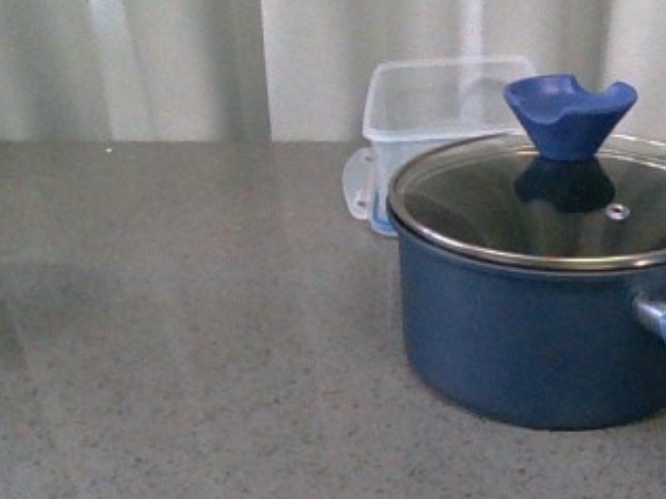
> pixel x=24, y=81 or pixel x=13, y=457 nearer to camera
pixel x=13, y=457
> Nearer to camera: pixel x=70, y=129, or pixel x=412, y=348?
pixel x=412, y=348
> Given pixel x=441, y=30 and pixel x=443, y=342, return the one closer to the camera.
pixel x=443, y=342
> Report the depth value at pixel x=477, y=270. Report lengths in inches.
13.8 inches
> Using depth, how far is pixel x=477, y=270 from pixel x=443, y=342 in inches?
2.0 inches
